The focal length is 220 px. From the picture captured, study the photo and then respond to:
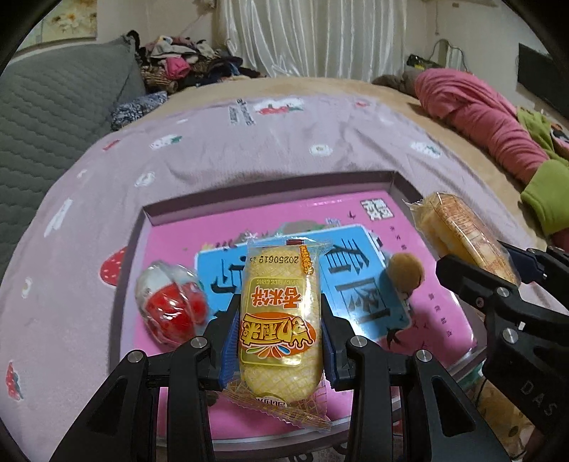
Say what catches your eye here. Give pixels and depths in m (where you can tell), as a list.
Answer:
- grey quilted headboard [53, 106]
- lilac strawberry-print blanket [248, 149]: 0.313 m
- pink box lid [170, 216]: 0.220 m
- yellow rice-cake packet [279, 319]: 0.093 m
- red-and-white wrapped ball [170, 305]: 0.119 m
- small brown round snack [405, 272]: 0.153 m

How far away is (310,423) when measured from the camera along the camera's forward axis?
0.083 metres

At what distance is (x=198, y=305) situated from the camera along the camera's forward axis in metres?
0.135

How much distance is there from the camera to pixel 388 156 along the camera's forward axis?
298 mm

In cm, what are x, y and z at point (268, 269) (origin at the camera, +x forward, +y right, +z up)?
(10.9, -0.6, -1.3)

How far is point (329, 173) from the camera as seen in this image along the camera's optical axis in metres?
0.231

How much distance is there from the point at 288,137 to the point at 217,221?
0.211 m

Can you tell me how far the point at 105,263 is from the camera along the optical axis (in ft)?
0.619

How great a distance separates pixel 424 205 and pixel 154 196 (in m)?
0.292

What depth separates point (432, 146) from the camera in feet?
1.169

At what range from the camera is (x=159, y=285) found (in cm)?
12.3

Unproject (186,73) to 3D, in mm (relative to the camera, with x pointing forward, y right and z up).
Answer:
(1013, -616, 1108)

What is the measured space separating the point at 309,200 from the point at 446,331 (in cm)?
19.5

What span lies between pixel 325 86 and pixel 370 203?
87.8cm

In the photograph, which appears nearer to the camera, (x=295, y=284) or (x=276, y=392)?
(x=276, y=392)

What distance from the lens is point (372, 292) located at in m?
0.168

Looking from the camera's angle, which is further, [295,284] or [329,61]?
[329,61]

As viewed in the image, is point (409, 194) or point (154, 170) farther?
point (154, 170)
